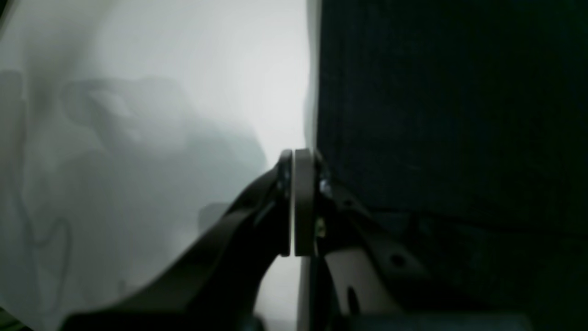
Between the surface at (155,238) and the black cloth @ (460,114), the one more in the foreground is the black cloth @ (460,114).
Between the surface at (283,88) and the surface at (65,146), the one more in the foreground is the surface at (283,88).
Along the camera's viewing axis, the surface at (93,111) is 0.19 m out.
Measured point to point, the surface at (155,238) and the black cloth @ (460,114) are 0.23 m apart.
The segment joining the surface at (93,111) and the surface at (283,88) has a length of 0.15 m.
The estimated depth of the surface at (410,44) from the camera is 0.15 m.
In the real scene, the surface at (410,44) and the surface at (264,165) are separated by 0.12 m, point to point.
